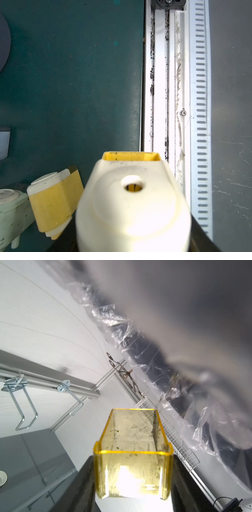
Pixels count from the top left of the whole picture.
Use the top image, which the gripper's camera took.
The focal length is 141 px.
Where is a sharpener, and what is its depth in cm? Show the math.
Location: (133, 207)
Edge pixels: (79, 201), (186, 201)
Apparent span = 186 - 79 = 107 px
True span: about 4.7 cm
Depth = focal length * true span / apparent span = 141 * 4.7 / 107 = 6.2 cm
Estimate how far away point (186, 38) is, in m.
0.286
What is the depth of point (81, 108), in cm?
27.9
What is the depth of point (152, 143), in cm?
27.3
